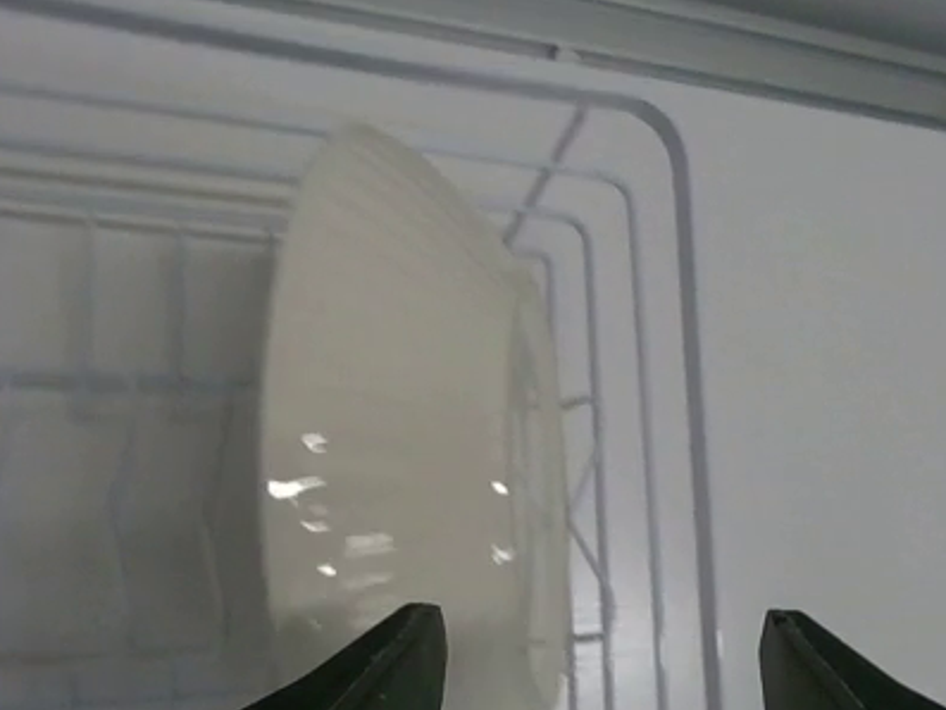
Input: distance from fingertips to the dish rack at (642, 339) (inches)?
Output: About 11.4 in straight-line.
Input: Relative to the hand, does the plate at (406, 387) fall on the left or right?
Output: My answer: left.
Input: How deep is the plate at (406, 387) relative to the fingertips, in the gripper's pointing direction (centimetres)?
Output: About 6.7 cm along the axis.
